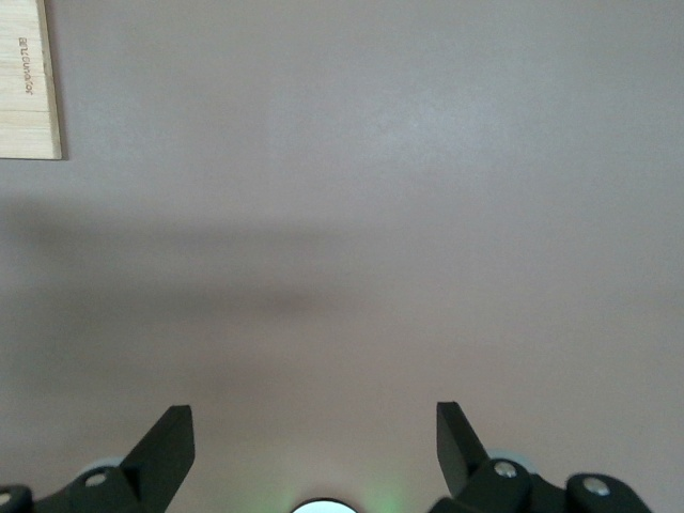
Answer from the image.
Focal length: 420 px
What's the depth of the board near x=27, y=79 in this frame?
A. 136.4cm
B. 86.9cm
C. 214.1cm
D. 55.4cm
D.
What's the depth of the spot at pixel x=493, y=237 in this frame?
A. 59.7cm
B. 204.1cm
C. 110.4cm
A.
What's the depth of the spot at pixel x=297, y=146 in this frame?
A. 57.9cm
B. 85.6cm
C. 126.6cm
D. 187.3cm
A.
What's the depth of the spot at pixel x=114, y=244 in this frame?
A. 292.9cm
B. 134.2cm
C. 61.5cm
C.
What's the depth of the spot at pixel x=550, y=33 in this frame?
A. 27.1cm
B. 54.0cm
B.
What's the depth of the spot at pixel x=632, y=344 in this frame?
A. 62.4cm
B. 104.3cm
A.
